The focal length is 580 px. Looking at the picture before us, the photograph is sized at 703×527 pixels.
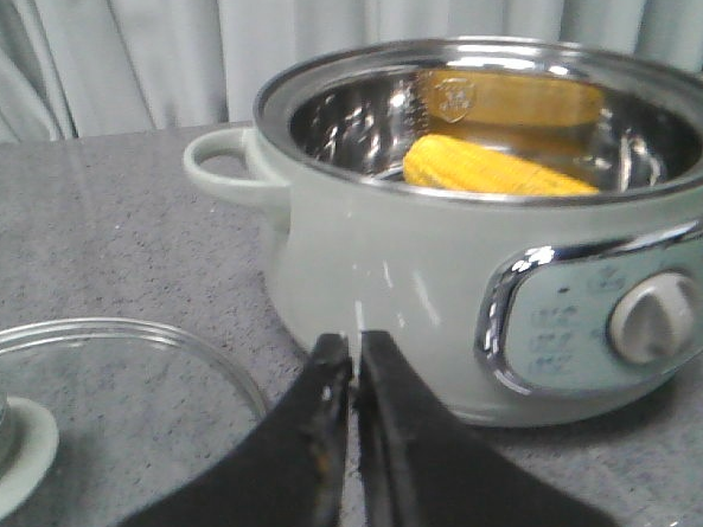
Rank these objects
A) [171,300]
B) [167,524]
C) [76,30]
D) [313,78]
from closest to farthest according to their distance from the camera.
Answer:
[167,524], [313,78], [171,300], [76,30]

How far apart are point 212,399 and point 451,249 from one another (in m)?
0.172

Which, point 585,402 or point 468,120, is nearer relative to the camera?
point 585,402

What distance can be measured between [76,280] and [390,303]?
27.8cm

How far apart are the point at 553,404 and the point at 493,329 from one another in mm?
52

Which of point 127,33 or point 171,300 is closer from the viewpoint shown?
point 171,300

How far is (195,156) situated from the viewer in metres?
0.285

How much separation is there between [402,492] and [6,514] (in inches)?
8.93

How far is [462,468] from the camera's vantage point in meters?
0.067

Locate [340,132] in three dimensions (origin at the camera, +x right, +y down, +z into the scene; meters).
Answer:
(-0.007, -0.086, 0.377)

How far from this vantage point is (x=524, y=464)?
28.2cm

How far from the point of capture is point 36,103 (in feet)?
1.989

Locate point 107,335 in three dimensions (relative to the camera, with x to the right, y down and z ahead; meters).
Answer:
(-0.152, 0.045, 0.370)

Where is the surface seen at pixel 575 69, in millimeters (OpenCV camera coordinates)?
(142, -124, 369)

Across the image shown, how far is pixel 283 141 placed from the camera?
26.9 cm

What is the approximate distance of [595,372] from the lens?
23.4 centimetres

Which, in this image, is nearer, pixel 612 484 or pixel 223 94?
pixel 612 484

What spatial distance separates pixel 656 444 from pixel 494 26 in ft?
1.676

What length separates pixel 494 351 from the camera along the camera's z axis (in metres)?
0.232

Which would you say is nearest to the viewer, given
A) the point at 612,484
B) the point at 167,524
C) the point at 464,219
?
the point at 167,524

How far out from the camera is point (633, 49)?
0.716m

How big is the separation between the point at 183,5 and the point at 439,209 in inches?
18.72

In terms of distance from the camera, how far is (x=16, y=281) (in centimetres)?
42.0
